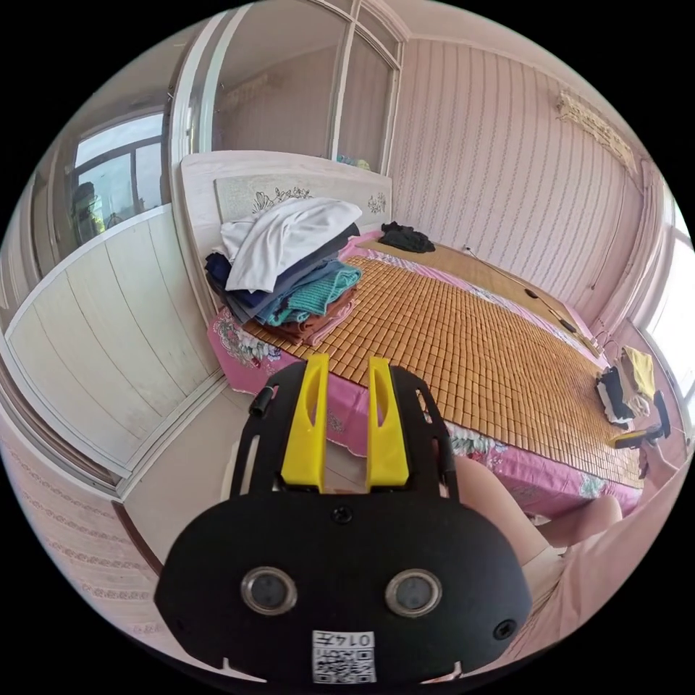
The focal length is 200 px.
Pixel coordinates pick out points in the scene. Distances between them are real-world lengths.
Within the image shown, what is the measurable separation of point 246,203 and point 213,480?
116.8cm

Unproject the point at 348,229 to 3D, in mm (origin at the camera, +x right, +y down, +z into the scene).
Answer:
(-3, -343, 503)

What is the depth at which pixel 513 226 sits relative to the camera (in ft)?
4.609

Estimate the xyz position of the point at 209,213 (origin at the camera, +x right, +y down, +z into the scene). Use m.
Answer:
(-0.489, -0.489, 0.505)

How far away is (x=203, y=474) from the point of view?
0.685 metres

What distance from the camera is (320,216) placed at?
0.447 m

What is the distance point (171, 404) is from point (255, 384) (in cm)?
55.5

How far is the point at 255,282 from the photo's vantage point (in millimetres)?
394

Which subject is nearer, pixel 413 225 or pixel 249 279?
pixel 249 279

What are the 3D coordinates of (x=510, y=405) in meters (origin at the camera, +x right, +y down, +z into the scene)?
(0.475, 0.150, 0.482)

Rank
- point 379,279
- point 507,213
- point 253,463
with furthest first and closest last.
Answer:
point 507,213 > point 379,279 > point 253,463

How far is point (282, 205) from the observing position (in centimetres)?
44.6

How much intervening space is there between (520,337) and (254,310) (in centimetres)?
109.7

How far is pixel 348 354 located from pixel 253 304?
0.291 metres

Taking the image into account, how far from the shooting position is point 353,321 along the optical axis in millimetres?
698

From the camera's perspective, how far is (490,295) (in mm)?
1084

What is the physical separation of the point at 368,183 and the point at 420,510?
6.369 ft

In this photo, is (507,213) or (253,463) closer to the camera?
(253,463)

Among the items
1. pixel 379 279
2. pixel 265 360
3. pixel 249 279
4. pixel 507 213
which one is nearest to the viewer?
pixel 249 279

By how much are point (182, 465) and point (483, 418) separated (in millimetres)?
1224

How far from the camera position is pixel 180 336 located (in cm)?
73.3

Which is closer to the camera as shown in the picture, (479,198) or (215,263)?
(215,263)

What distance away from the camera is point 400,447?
0.229ft
